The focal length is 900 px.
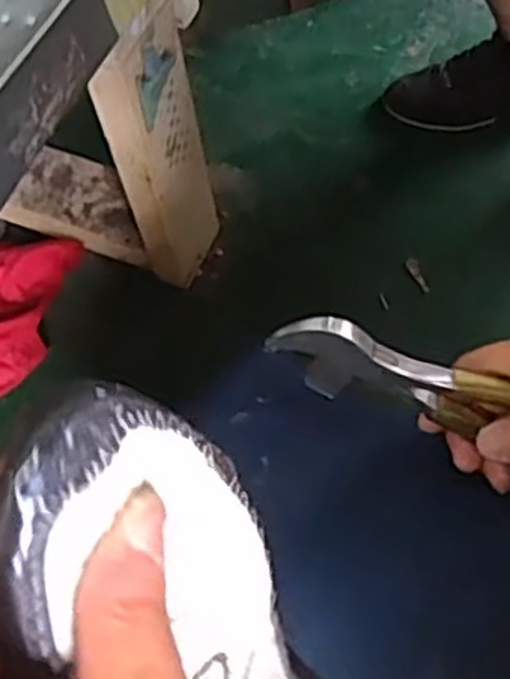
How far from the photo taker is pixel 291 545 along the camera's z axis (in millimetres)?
495

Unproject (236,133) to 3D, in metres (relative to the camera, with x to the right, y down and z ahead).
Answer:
(-0.026, -0.294, 1.253)

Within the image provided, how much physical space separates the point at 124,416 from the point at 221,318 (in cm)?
89.7

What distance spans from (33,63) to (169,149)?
0.49 meters

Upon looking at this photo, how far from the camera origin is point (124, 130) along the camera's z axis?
84.7cm

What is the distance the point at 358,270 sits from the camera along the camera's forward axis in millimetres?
1148

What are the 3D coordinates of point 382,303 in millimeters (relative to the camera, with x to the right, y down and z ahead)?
(161, -47, 1128)

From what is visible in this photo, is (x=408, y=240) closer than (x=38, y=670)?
No

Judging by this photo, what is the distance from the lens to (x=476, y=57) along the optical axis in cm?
117.7

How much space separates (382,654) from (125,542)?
28.2 centimetres

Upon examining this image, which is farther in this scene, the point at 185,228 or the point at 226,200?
the point at 226,200

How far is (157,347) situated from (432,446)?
0.70m

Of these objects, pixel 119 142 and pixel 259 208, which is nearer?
pixel 119 142

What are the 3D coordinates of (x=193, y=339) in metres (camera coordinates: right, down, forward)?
(-0.078, -0.003, 1.154)

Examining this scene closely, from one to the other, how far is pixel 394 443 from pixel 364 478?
25mm

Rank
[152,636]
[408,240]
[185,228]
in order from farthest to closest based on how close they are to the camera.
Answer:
[408,240]
[185,228]
[152,636]

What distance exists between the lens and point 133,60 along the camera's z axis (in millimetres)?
758

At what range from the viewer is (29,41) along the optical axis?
17.07 inches

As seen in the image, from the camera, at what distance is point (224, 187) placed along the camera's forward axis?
1.22 metres

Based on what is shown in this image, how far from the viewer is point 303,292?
1.16 m

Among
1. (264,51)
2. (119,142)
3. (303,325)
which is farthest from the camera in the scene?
(264,51)

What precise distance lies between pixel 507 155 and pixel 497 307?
0.23 m

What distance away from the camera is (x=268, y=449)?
52.0cm
